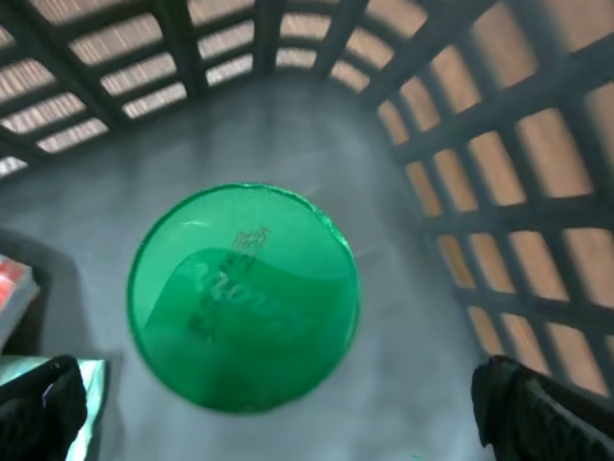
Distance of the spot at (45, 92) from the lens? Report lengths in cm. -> Somewhere near 12.8 centimetres.
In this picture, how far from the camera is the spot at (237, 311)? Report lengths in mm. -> Roughly 114 millimetres from the viewpoint.
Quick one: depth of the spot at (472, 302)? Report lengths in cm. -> That's 18.8 centimetres.
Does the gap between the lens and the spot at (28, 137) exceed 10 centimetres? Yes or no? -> Yes
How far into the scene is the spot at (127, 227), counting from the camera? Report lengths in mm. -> Estimated at 188 millimetres.
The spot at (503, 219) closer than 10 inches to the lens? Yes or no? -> Yes
